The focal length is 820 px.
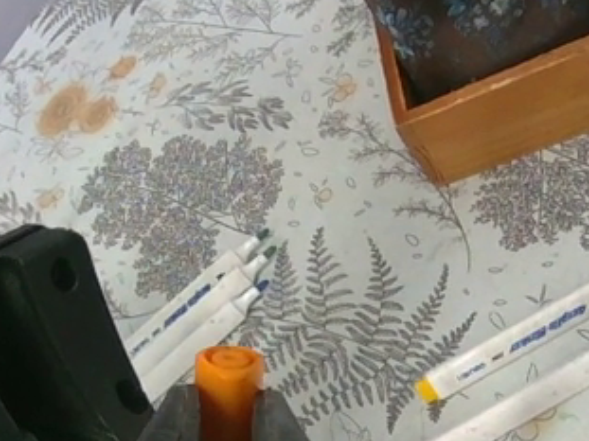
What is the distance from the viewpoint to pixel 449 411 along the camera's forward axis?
0.328 meters

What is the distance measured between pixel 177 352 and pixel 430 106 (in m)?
0.169

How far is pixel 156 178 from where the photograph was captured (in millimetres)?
492

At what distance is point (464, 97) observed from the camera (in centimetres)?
34.4

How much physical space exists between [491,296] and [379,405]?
0.065 m

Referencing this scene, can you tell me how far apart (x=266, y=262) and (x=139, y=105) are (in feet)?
0.588

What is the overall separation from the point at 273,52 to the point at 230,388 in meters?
0.379

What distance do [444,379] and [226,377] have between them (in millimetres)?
204

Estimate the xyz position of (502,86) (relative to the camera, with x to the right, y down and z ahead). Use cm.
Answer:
(8.1, -5.2, 33.9)

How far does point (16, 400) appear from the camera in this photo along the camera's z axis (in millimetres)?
184

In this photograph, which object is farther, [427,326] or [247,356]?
[427,326]

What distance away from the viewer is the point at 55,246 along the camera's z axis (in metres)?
0.186

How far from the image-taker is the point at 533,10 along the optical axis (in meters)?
0.330

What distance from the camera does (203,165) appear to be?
0.476m

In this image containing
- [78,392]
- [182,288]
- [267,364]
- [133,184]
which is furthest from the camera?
[133,184]

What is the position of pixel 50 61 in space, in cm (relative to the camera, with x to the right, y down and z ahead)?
(-18.5, -11.9, 62.2)

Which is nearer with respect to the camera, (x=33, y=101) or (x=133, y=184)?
(x=133, y=184)

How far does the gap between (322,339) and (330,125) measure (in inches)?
4.86

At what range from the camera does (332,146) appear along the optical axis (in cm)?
43.4

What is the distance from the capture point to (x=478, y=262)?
14.08 inches

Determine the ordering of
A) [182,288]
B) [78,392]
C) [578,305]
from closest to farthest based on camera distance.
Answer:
[78,392] → [578,305] → [182,288]

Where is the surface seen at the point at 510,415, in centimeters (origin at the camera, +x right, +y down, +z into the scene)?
(8.0, 7.3, 30.6)
